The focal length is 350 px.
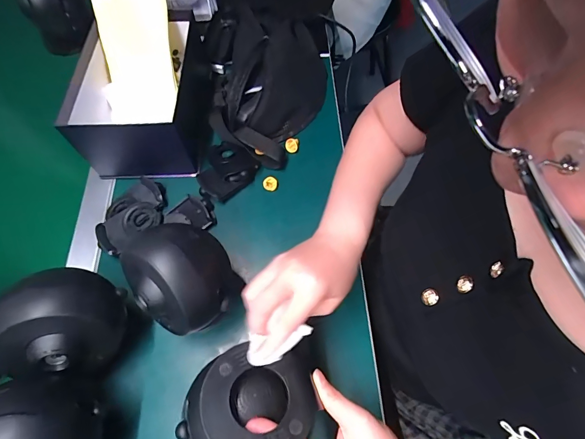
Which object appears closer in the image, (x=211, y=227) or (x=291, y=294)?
(x=291, y=294)

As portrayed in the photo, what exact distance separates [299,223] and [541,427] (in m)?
0.321

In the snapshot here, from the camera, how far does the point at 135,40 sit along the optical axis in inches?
23.51

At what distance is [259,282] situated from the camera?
0.305m

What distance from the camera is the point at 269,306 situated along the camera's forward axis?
0.954ft

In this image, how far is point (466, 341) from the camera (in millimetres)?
239

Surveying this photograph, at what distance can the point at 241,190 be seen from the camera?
49.5 cm

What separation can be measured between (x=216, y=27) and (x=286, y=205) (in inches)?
14.12

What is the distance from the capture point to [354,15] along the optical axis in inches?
34.78

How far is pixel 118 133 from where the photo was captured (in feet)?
1.406

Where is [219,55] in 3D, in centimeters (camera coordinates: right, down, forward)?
(-12.3, -27.7, 58.8)

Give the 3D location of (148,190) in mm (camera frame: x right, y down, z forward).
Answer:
(-203, -41, 491)

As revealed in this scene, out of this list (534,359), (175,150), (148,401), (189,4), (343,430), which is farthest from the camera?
(189,4)

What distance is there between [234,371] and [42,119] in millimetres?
1102

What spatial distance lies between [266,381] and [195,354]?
0.136 meters

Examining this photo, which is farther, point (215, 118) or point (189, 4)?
point (189, 4)

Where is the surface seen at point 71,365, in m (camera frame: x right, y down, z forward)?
(-0.214, 0.142, 0.338)

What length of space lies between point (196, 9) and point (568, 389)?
2.311 feet

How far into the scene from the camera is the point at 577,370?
18.6 cm

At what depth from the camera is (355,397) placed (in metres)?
0.390

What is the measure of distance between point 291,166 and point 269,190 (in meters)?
0.050

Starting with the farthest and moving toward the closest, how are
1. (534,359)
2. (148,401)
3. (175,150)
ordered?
(175,150)
(148,401)
(534,359)

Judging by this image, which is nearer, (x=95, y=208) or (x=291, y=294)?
(x=291, y=294)
